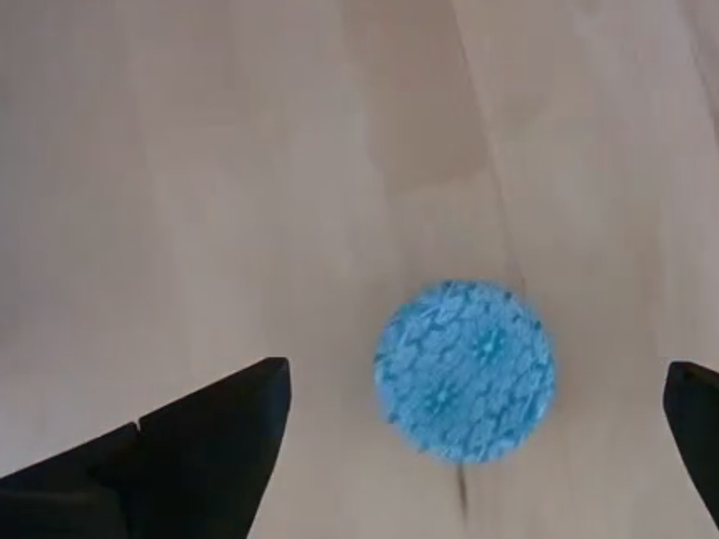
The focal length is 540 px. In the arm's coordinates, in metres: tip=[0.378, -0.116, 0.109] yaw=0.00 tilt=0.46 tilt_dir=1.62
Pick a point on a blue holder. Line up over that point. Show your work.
Blue holder: at (464, 371)
Spot straight below the gripper: (461, 370)
Error right in the image: about 0.001 m
Error up in the image: about -0.001 m
Image right, in the arm's axes = (cos(yaw), sin(yaw)) = (cos(0.00), sin(0.00)) = (1.000, 0.000)
Image up, in the arm's axes = (-sin(yaw), cos(yaw)) = (0.000, 1.000)
Move = error right * image right + error up * image up = 0.001 * (1.000, 0.000) + (-0.001) * (0.000, 1.000) = (0.001, -0.001) m
Target = tip + move = (0.378, -0.116) + (0.001, -0.001) = (0.379, -0.117) m
Distance to move = sqrt(0.001^2 + (-0.001)^2) = 0.001 m
Lined up before moving (within 0.02 m)? 0.001 < 0.02, so yes
